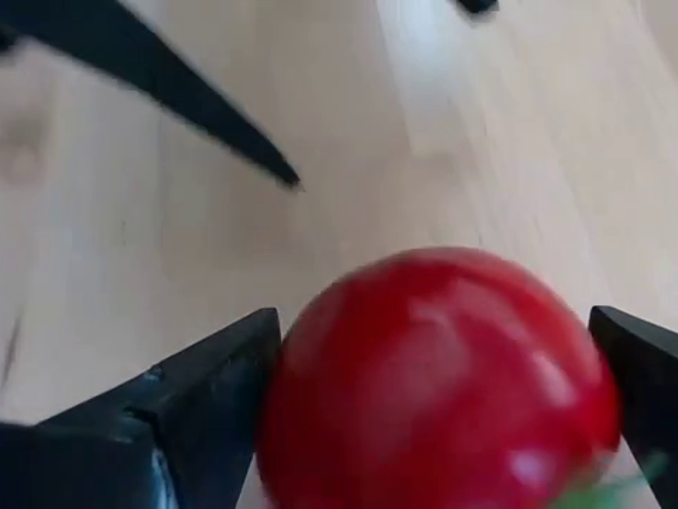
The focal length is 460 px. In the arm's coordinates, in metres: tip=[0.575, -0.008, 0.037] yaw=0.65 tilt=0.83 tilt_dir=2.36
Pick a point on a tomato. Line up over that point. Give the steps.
Tomato: at (442, 405)
Going straight down, the gripper lands at: (434, 333)
Offset right in the image ≈ 0.002 m
Offset up in the image ≈ -0.020 m
Image right, in the arm's axes = (cos(yaw), sin(yaw)) = (cos(0.65), sin(0.65)) = (0.796, 0.605)
Image up, in the arm's axes = (-sin(yaw), cos(yaw)) = (-0.605, 0.796)
Move = offset right · image right + offset up · image up = 0.002 · (0.796, 0.605) + (-0.020) · (-0.605, 0.796) = (0.014, -0.015) m
New position = tip + move = (0.575, -0.008) + (0.014, -0.015) = (0.589, -0.023) m
Distance to move = √(0.014² + (-0.015)²) = 0.021 m
Lined up before moving (within 0.02 m)? 0.021 ≥ 0.02, so no
